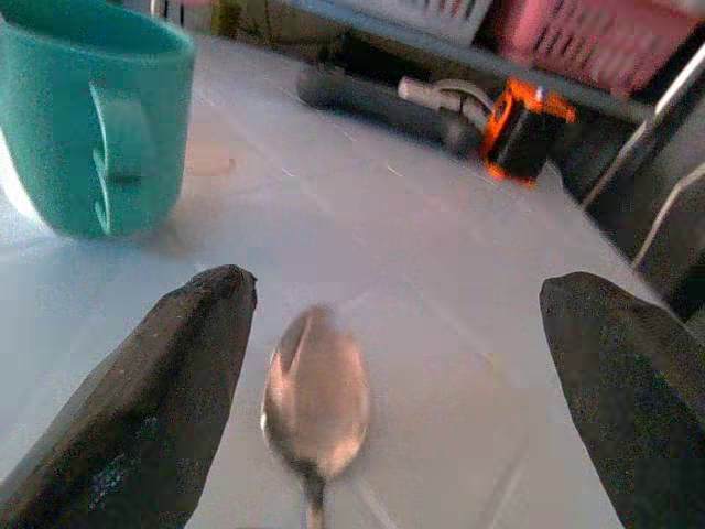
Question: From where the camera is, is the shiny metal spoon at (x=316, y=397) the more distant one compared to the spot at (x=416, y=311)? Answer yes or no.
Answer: no

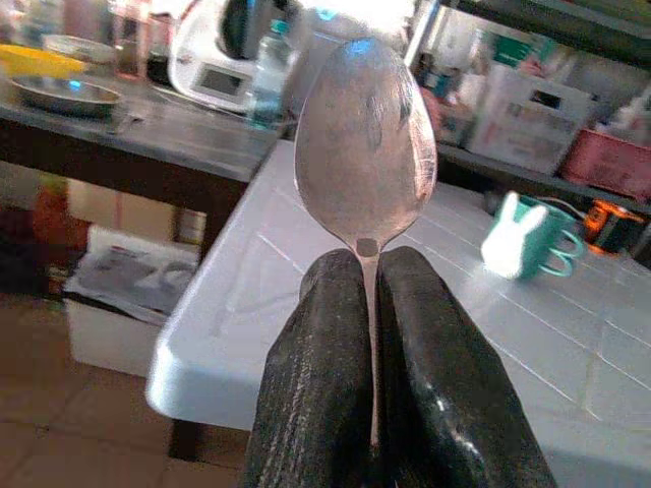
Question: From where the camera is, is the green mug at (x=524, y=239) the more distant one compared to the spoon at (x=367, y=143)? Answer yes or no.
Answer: yes

